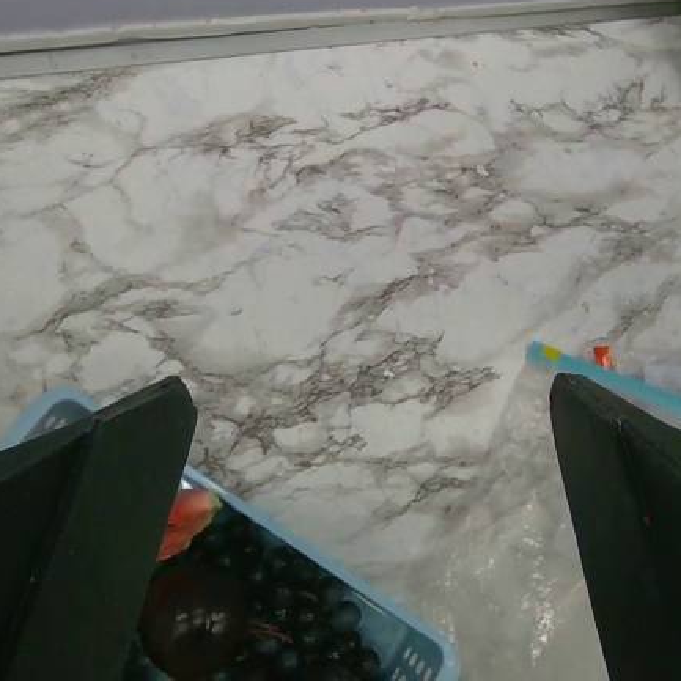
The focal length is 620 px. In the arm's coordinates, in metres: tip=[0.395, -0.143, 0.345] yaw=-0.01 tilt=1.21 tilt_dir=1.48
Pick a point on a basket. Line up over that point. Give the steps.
Basket: pixel (417, 653)
Spot straight below the gripper: (306, 477)
Offset right in the picture: about 0.071 m
Offset up in the picture: about -0.111 m
Picture right, in the arm's axes = (cos(yaw), sin(yaw)) = (cos(-0.01), sin(-0.01)) = (1.000, -0.010)
Picture up, in the arm's axes = (-sin(yaw), cos(yaw)) = (0.010, 1.000)
Move = offset right * picture right + offset up * picture up = 0.071 * (1.000, -0.010) + (-0.111) * (0.010, 1.000) = (0.070, -0.112) m
Goal = tip + move = (0.395, -0.143) + (0.070, -0.112) = (0.465, -0.255) m
Length of the move = sqrt(0.070^2 + (-0.112)^2) = 0.132 m
Lined up before moving (within 0.02 m)? 0.132 >= 0.02, so no
